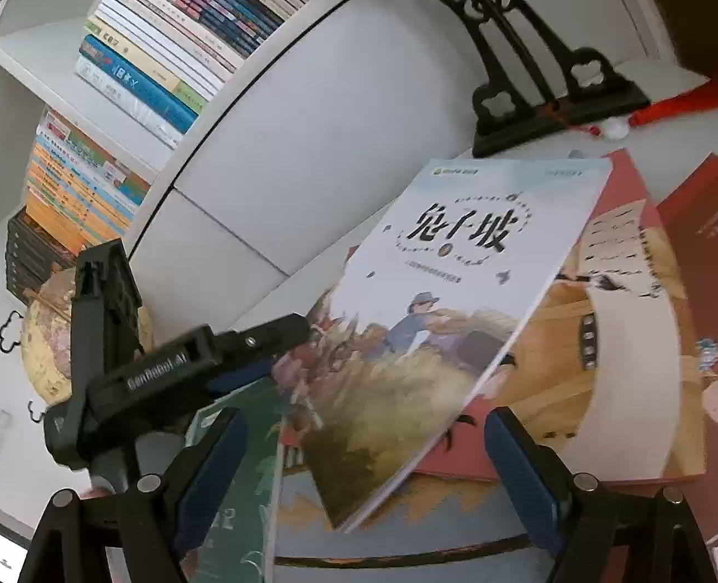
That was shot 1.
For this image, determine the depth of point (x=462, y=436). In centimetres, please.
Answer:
Somewhere near 12.1 centimeters.
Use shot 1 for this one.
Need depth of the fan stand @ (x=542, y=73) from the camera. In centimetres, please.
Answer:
Approximately 18.8 centimeters.
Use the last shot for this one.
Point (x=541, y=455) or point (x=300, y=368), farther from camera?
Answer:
I'd go with point (x=300, y=368).
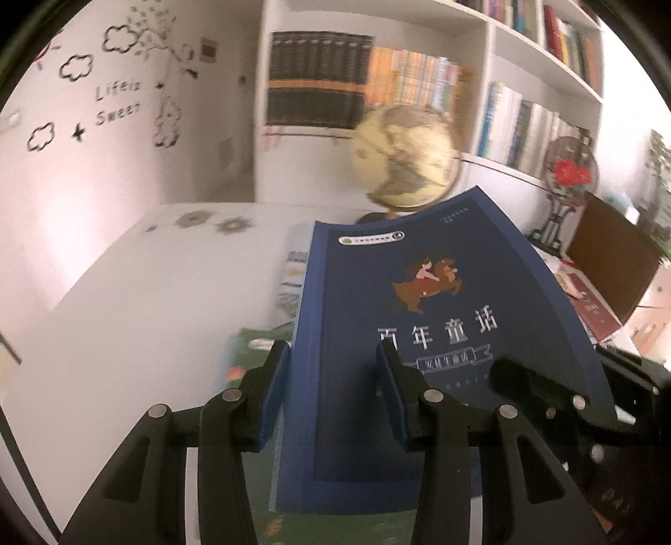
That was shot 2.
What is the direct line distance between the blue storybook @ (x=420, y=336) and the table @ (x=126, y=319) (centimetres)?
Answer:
Somewhere around 36.8 centimeters.
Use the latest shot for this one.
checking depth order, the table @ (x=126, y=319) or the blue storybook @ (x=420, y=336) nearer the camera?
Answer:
The blue storybook, by the look of it.
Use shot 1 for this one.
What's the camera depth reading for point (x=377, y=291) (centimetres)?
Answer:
22.1 centimeters from the camera.
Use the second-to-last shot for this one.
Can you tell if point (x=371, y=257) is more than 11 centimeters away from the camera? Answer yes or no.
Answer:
yes
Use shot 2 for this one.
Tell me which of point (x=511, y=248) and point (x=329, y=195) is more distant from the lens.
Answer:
It would be point (x=329, y=195).
